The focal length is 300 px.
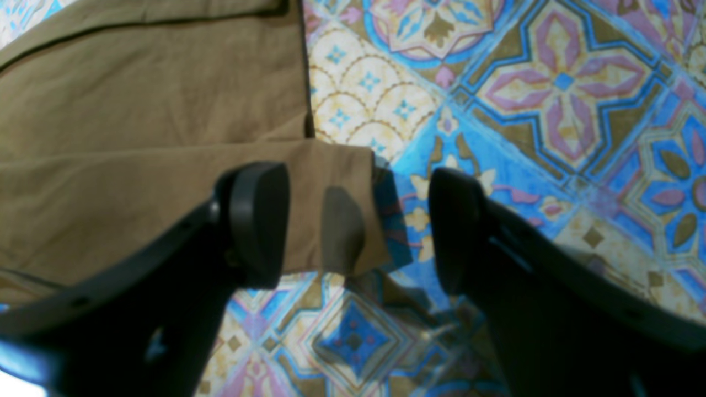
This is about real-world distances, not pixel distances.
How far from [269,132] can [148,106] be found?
3.59 inches

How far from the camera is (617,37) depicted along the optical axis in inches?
6.02

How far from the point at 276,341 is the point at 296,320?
0.72 inches

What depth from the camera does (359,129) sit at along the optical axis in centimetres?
17.7

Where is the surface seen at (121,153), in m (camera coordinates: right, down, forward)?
(-0.142, -0.028, 0.185)

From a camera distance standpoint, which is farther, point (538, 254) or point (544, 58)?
point (544, 58)

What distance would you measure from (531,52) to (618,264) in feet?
0.38

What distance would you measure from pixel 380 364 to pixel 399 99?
0.489ft

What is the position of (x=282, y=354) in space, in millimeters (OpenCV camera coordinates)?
(-41, 92, 178)

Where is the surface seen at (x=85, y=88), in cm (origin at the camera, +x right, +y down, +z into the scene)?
(-19.1, -7.9, 21.4)

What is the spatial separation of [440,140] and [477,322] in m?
0.10

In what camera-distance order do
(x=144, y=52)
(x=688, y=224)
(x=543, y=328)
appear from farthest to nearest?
(x=144, y=52) → (x=688, y=224) → (x=543, y=328)

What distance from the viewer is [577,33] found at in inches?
6.16

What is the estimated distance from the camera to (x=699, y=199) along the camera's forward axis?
143 millimetres

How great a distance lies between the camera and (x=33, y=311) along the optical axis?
0.05 meters

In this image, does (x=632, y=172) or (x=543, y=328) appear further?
(x=632, y=172)

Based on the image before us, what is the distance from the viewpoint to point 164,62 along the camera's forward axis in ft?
0.66

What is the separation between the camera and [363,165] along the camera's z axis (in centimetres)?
16.7

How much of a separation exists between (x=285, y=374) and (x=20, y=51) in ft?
1.02

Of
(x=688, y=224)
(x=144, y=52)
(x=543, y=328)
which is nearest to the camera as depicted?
(x=543, y=328)

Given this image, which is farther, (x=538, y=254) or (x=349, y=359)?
(x=349, y=359)

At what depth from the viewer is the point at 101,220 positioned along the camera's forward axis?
17.8 centimetres

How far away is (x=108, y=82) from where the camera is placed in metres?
0.21
